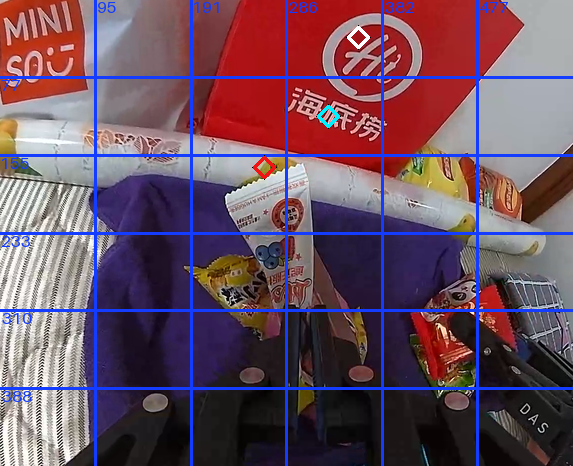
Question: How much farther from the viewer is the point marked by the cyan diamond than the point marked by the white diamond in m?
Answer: 0.066 m.

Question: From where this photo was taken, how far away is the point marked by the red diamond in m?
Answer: 0.237 m.

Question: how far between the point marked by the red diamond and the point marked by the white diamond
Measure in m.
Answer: 0.128 m.

